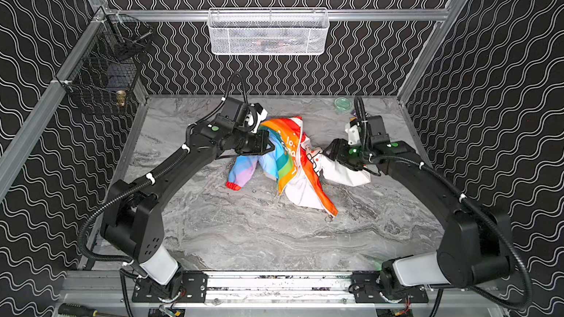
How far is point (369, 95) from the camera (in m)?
1.268
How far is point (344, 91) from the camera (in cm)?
124.9
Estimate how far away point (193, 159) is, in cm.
53.9
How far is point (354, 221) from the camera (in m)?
0.877
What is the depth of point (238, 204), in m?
0.912
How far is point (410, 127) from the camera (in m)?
1.187
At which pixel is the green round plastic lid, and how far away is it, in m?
(342, 103), 1.182 m
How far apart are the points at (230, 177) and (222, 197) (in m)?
0.074
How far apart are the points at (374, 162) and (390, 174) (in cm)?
4.5
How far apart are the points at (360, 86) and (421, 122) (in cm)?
28.7
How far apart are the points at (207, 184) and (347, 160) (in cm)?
48.4
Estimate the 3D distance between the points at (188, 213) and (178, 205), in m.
0.047
